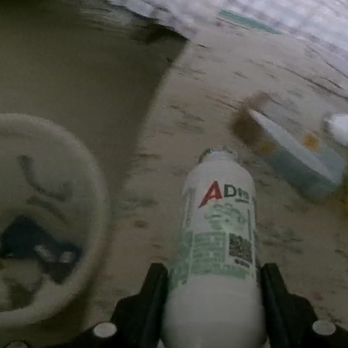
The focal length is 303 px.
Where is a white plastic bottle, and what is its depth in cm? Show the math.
Pixel: (218, 243)
Edges: (170, 262), (257, 262)
Apparent size = 257 - 170 = 87 px
Physical size ≈ 3.2 cm
Depth = focal length × physical size / apparent size = 303 × 3.2 / 87 = 11.1 cm
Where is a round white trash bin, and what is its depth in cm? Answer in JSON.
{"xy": [2, 218], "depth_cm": 31.4}
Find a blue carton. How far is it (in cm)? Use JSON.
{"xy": [294, 156], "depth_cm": 26.7}
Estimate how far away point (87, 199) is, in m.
0.24
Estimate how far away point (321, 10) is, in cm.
42.9
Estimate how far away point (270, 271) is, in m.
0.11
